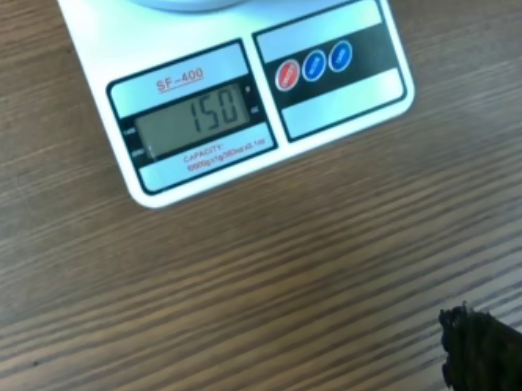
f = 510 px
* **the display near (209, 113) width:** 2 cm
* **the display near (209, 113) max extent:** 5 cm
